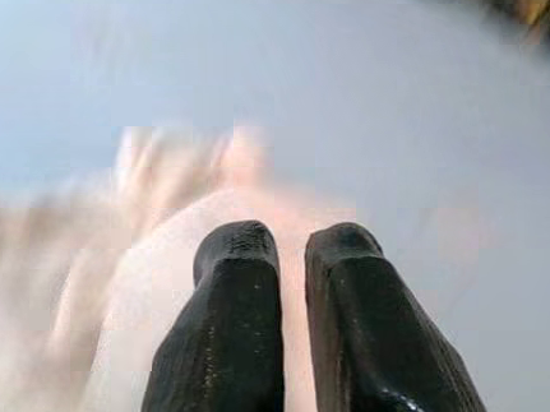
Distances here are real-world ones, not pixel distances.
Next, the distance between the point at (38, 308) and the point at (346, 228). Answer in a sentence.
The distance of the point at (38, 308) from the point at (346, 228) is about 170 millimetres.
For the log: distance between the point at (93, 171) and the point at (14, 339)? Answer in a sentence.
In the real scene, the point at (93, 171) and the point at (14, 339) are separated by 102 millimetres, point to point.
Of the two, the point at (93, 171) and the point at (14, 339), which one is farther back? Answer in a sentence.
Of the point at (93, 171) and the point at (14, 339), the one sitting further away is the point at (93, 171).
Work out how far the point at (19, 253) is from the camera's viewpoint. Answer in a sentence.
Along the camera's viewing axis, the point at (19, 253) is 228 millimetres out.
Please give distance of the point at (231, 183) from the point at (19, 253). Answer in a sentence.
Measured point to point, the point at (231, 183) and the point at (19, 253) are 126 millimetres apart.
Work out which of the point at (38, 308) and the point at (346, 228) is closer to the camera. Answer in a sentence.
Of the point at (38, 308) and the point at (346, 228), nearest the camera position is the point at (346, 228).
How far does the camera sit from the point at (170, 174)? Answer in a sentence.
The z-distance from the camera to the point at (170, 174) is 293 millimetres.
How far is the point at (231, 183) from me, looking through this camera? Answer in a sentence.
The camera sees the point at (231, 183) at a depth of 309 millimetres.
